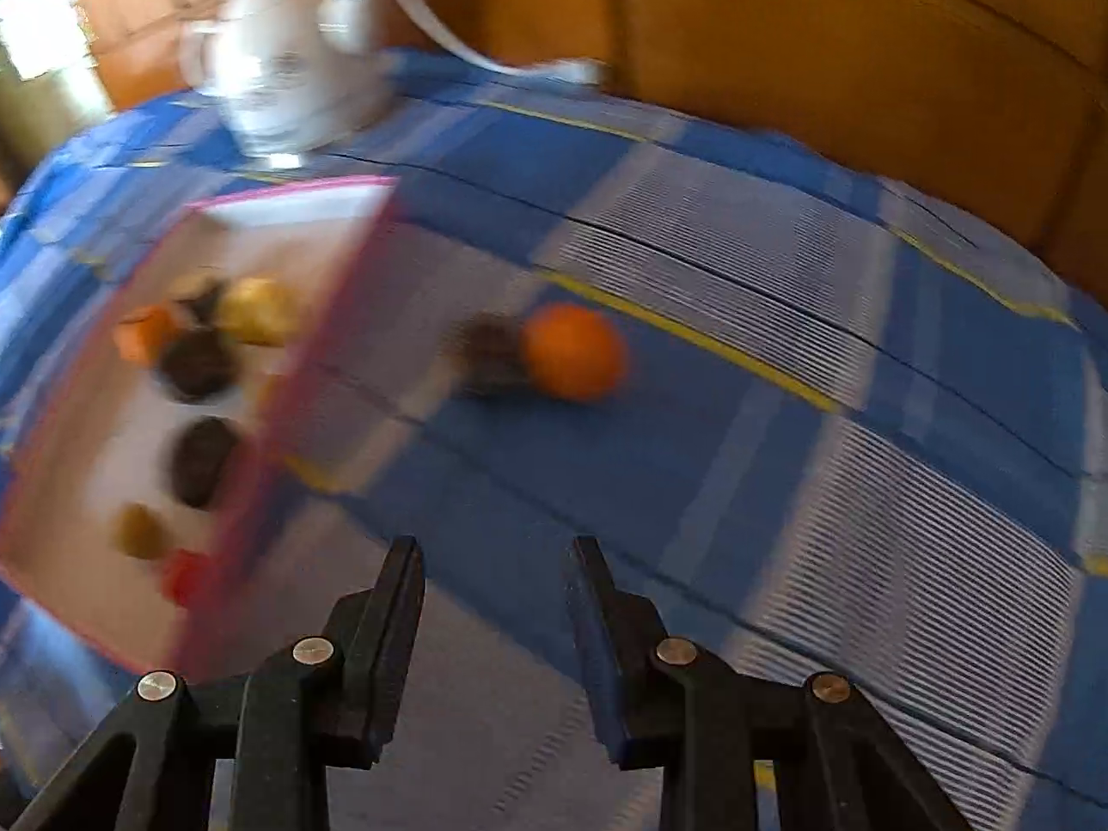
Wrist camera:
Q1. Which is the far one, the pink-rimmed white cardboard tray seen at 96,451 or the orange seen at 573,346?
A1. The pink-rimmed white cardboard tray lies farther out.

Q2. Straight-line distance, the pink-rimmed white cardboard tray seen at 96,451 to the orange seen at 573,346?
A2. They're about 29.0 cm apart.

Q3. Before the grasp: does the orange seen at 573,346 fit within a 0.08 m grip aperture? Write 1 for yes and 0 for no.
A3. 1

